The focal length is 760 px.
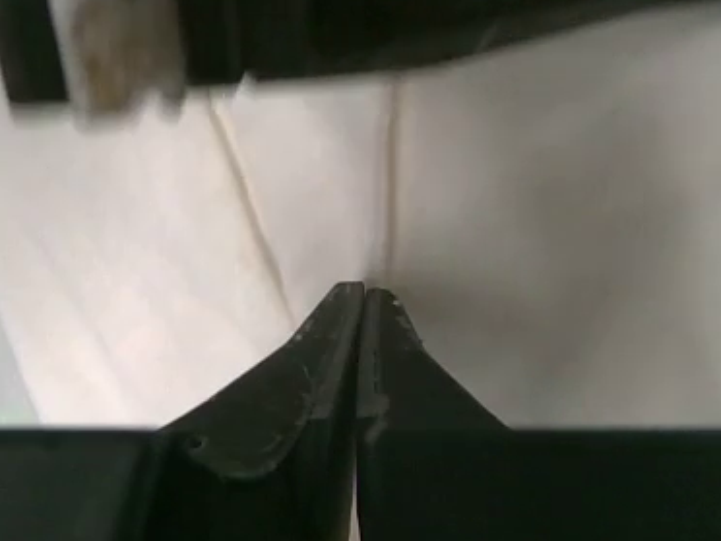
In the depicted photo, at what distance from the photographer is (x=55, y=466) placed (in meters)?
0.035

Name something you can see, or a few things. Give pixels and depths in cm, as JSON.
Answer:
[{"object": "white t-shirt", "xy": [648, 227], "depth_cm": 12.6}]

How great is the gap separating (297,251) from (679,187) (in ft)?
0.270

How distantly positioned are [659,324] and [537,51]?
0.169 ft

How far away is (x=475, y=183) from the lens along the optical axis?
0.141 metres

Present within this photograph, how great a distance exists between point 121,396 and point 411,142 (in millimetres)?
122

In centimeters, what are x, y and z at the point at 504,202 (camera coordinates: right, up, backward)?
(2.7, 1.3, -13.9)

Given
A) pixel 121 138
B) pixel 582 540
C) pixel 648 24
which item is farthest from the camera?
pixel 121 138

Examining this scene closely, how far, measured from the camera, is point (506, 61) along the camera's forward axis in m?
0.132

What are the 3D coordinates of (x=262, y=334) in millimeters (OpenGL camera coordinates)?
(-23, -15, -182)

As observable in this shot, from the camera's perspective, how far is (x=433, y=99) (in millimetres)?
142

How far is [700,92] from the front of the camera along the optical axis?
116 mm

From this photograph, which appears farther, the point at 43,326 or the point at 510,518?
the point at 43,326

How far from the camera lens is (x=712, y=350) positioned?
12.5 centimetres

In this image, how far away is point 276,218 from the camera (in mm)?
171

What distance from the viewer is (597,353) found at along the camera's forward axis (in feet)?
0.447

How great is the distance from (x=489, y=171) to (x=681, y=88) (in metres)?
0.037

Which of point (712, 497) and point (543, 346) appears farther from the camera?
point (543, 346)
